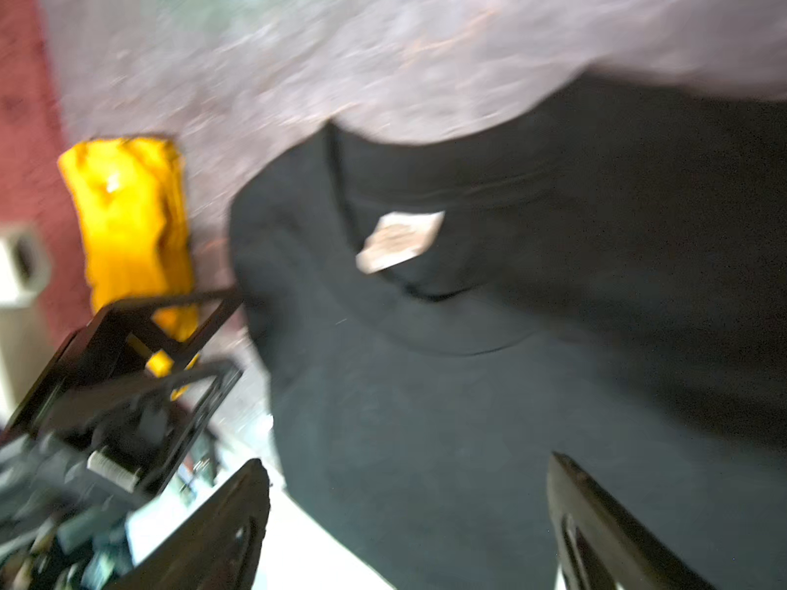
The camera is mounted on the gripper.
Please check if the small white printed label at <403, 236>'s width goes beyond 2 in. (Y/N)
N
